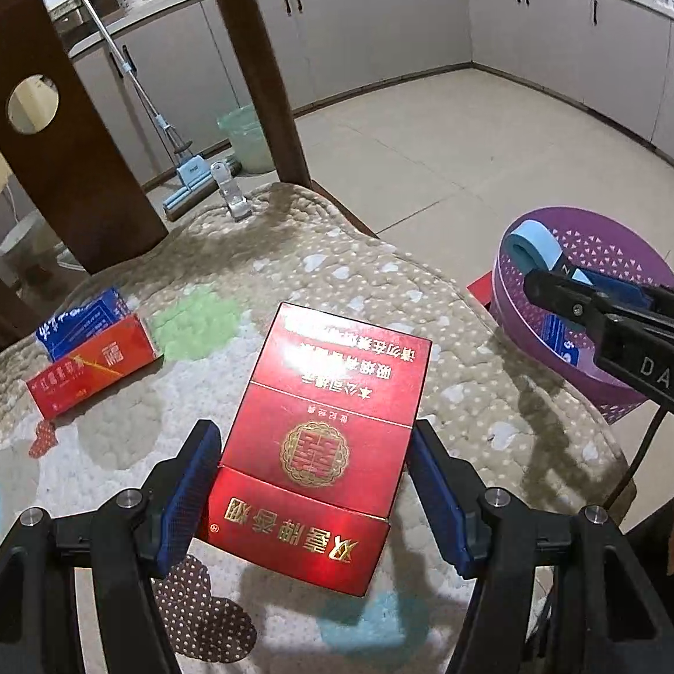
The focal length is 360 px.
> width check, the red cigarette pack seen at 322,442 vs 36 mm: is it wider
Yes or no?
yes
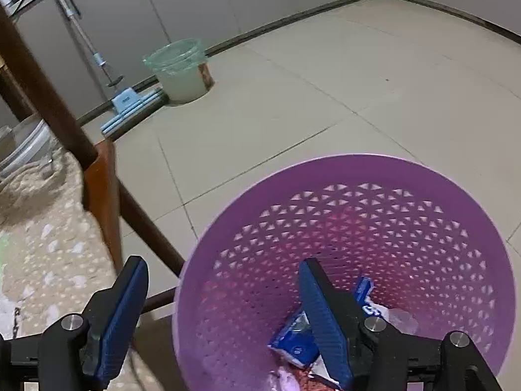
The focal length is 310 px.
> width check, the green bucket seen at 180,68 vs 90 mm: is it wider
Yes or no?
yes
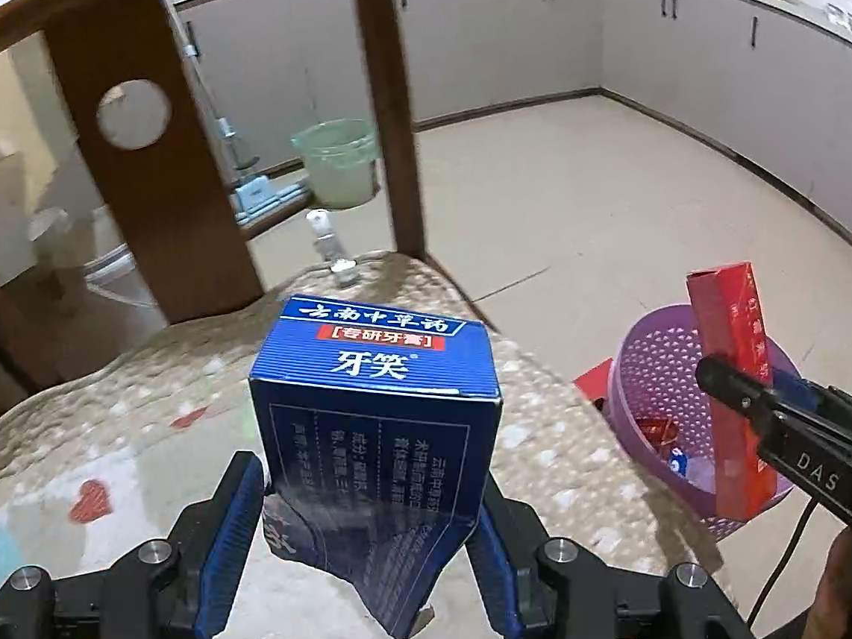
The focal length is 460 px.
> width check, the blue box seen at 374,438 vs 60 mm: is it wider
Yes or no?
no
